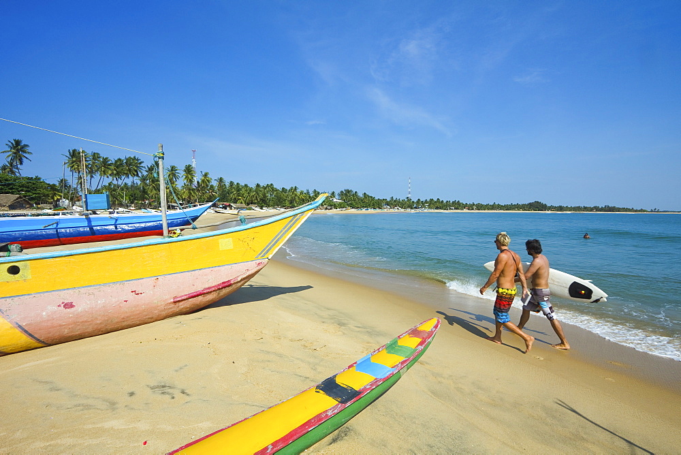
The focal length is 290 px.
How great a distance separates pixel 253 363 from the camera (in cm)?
362

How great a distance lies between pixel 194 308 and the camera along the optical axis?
5062mm

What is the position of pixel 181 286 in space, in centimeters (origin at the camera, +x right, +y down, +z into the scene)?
(-263, 98, 474)

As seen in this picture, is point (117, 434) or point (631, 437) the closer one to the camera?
point (117, 434)

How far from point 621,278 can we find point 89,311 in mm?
16320

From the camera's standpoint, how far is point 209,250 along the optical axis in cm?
500

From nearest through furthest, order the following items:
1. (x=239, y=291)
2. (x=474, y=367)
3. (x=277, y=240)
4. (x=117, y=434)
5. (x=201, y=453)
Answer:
(x=201, y=453) < (x=117, y=434) < (x=474, y=367) < (x=277, y=240) < (x=239, y=291)

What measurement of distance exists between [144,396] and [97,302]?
79.0 inches

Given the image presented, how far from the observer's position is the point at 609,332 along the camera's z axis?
5.96 meters

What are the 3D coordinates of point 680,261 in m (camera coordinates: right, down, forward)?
(18.69, 1.85, 15.73)

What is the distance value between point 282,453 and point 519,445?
231 centimetres

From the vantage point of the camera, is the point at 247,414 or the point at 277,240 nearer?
the point at 247,414

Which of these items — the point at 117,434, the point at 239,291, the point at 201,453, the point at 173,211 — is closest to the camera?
the point at 201,453

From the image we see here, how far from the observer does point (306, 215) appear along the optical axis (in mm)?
5949

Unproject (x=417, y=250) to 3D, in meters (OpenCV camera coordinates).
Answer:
(4.87, 1.45, 18.22)

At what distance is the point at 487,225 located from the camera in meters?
52.8

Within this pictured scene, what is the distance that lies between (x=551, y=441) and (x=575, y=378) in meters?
1.85

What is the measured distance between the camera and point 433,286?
375 inches

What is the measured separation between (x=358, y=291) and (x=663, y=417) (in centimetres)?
605

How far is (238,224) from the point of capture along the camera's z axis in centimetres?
2839

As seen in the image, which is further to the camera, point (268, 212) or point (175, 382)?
point (268, 212)

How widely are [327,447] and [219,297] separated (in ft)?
11.9

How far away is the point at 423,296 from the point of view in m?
8.27
